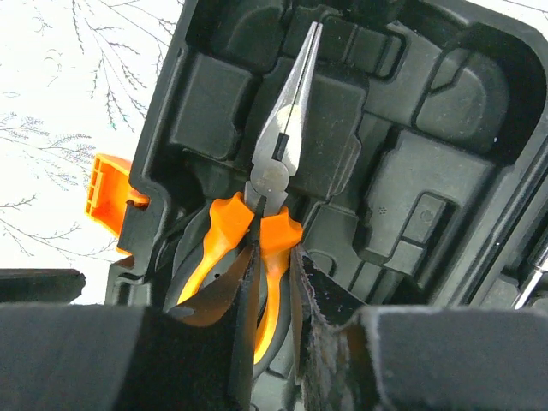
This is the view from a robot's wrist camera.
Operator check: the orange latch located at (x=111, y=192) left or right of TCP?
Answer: Left.
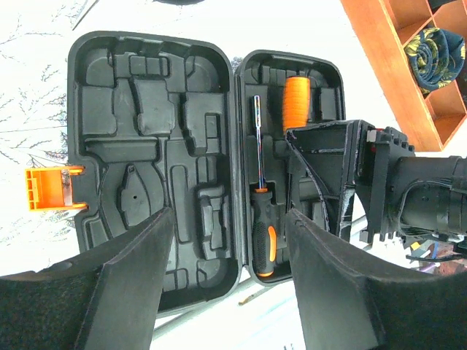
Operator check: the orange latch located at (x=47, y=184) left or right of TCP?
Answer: Left.
